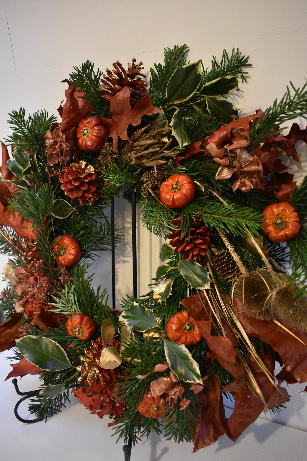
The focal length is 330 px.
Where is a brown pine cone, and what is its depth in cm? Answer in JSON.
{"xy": [123, 81], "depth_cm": 37.3}
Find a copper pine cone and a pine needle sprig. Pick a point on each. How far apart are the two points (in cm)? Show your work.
Copper pine cone: pixel (79, 182), depth ~ 38.7 cm
Pine needle sprig: pixel (165, 73), depth ~ 38.3 cm
Difference in the image plane ~ 16.2 cm
Depth difference = 38.7 - 38.3 = 0.4 cm
Total distance = sqrt(difference in the image plane**2 + depth difference**2) = sqrt(16.2**2 + 0.4**2) = 16.2 cm
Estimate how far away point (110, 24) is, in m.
0.432
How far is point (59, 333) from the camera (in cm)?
38.1
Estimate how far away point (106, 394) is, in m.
0.348
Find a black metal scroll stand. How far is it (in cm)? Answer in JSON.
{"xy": [135, 294], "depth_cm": 42.9}
